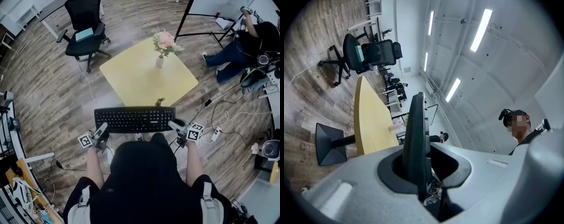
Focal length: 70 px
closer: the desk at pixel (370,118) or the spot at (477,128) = the desk at pixel (370,118)
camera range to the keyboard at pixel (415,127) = 0.07 meters
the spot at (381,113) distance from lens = 0.54 meters
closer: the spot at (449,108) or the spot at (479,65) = the spot at (479,65)
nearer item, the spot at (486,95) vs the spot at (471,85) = the spot at (486,95)
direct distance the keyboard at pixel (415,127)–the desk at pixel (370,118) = 0.41 meters
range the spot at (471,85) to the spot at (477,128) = 2.08 meters
